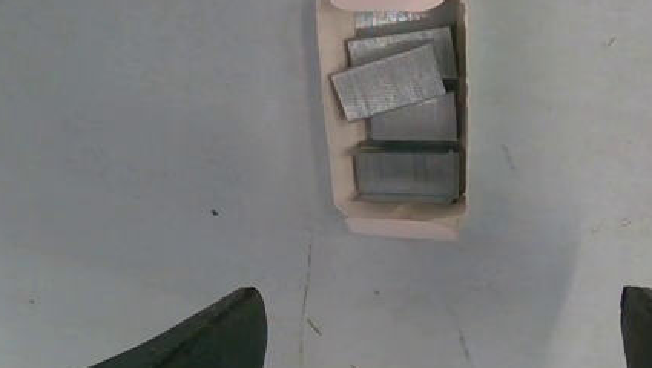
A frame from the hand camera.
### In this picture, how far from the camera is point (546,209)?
approximately 16.6 centimeters

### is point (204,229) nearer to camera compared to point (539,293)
no

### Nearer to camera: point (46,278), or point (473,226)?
point (473,226)

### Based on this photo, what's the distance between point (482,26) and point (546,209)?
approximately 4.9 centimeters

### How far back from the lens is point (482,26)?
approximately 15.8 centimeters

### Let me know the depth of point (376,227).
approximately 17.2 centimeters

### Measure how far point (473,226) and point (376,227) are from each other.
approximately 2.7 centimeters

